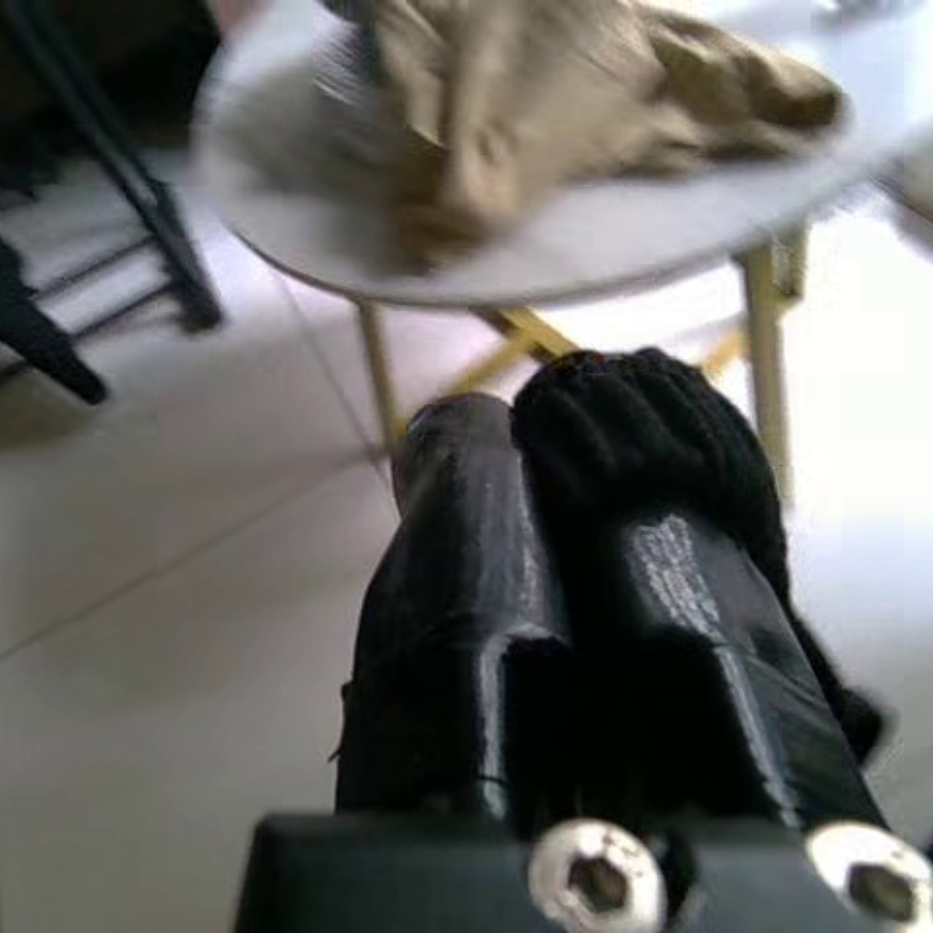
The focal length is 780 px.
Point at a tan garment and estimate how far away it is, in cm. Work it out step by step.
Location: (525, 96)
Edges: (408, 130), (833, 85)
Apparent size = √((833 - 408)² + (130 - 85)²) = 427 px
True size ≈ 22.9 cm
Distance from the camera = focal length · true size / apparent size = 780 · 22.9 / 427 = 41.8 cm
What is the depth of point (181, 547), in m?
1.011
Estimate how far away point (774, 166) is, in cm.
42.9
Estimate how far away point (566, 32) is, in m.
0.425
